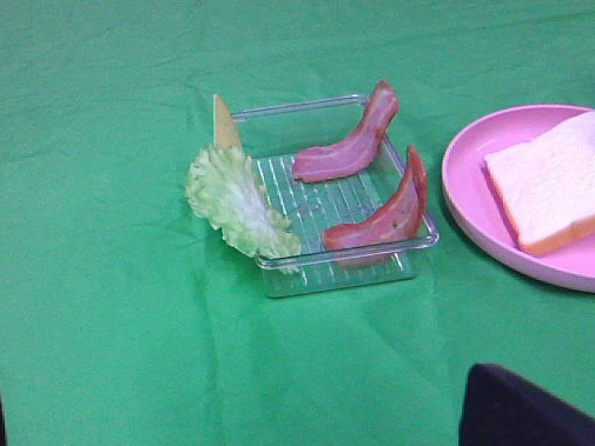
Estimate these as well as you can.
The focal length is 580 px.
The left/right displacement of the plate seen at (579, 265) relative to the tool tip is 27.1 cm to the right.
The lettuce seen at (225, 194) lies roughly 32.6 cm from the fingertips.
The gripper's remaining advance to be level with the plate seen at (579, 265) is 31.1 cm.
